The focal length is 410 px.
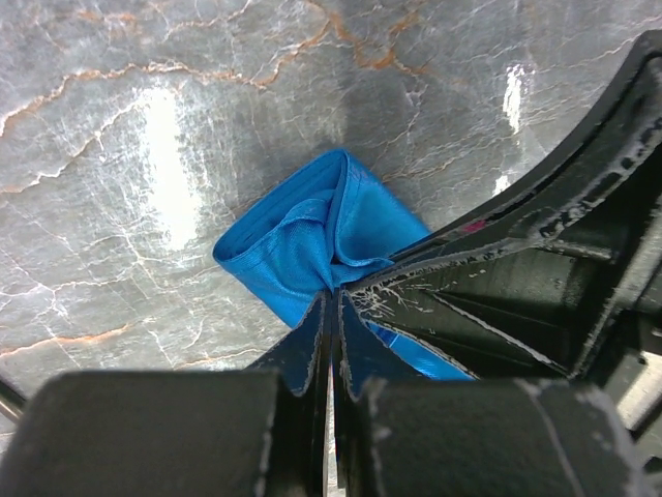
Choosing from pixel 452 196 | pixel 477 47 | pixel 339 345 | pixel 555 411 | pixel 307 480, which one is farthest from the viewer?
pixel 452 196

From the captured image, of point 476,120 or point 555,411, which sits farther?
point 476,120

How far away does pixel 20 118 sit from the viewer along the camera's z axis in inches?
5.90

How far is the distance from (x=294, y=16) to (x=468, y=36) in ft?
0.238

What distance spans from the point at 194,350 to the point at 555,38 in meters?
0.223

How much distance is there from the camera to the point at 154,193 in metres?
0.170

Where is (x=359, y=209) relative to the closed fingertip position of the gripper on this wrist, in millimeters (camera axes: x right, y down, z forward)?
(11, -35, 14)

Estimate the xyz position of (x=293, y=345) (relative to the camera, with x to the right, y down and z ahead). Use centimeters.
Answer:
(-1.0, 2.2, 9.4)

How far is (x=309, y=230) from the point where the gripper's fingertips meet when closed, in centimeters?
2.8

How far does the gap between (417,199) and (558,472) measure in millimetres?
171

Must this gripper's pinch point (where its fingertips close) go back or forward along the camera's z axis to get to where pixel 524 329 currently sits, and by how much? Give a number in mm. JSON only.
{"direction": "back", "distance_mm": 27}

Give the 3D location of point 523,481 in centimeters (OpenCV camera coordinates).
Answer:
(1.4, 1.7, 2.9)

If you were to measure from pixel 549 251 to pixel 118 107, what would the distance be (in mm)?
158

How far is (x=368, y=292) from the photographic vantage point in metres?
0.148

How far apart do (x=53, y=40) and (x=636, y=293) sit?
0.639ft

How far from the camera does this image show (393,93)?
0.563ft

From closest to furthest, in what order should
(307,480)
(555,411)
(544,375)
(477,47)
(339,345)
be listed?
(555,411) < (307,480) < (339,345) < (544,375) < (477,47)

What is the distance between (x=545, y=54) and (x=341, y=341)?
16.2 centimetres

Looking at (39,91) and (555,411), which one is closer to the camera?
(555,411)

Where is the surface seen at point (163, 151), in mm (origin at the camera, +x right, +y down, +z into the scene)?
(-70, -40, 164)

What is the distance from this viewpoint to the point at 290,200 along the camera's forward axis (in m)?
0.163

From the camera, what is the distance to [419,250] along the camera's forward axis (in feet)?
0.455

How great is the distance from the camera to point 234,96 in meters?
0.161

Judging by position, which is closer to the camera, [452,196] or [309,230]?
[309,230]

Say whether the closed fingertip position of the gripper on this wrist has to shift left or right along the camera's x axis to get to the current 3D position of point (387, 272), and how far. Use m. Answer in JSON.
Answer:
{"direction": "right", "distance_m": 0.019}

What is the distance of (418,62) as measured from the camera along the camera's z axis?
168 mm

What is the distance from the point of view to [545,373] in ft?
0.394
